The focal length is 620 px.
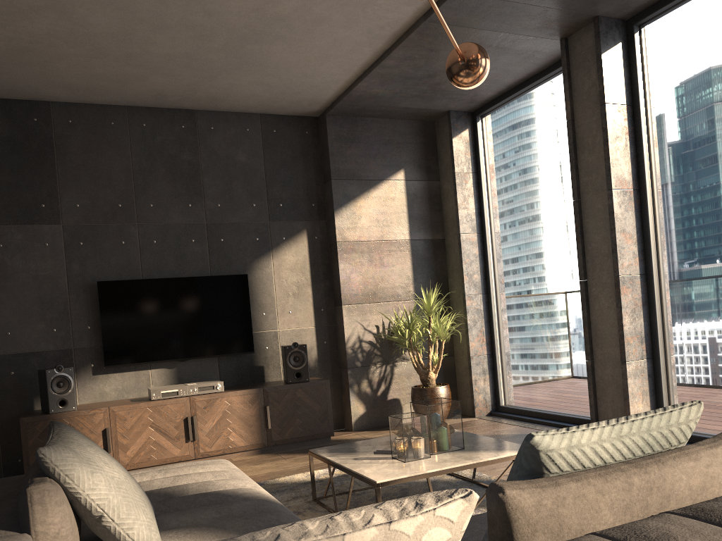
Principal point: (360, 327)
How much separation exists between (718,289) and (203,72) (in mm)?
3989

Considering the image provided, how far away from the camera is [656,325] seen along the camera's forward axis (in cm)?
438

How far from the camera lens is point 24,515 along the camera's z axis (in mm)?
1626

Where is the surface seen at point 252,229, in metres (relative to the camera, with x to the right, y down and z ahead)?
(-1.00, -0.90, 5.76)

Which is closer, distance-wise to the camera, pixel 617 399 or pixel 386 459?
pixel 386 459

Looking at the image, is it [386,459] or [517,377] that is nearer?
[386,459]

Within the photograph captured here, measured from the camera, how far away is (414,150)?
626 centimetres

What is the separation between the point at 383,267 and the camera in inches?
240

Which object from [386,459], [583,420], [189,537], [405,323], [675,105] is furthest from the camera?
[405,323]

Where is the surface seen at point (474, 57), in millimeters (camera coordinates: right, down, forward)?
(479, -1137, 2619)

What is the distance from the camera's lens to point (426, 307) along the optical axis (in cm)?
553

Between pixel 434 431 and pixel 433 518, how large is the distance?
2.20 metres

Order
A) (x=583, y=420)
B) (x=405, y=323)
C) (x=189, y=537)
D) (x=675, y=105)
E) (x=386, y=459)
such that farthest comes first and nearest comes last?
(x=405, y=323)
(x=583, y=420)
(x=675, y=105)
(x=386, y=459)
(x=189, y=537)

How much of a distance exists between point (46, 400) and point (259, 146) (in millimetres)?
2889

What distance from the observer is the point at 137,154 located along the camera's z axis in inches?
211

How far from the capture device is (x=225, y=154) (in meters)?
5.68

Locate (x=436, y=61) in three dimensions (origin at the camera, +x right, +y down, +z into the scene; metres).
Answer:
(0.59, -2.07, 4.85)

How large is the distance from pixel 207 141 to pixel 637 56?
3555 mm

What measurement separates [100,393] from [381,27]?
362cm

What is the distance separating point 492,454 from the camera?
3126 millimetres

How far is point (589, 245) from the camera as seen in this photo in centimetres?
459

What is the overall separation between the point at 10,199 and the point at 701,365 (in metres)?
5.28
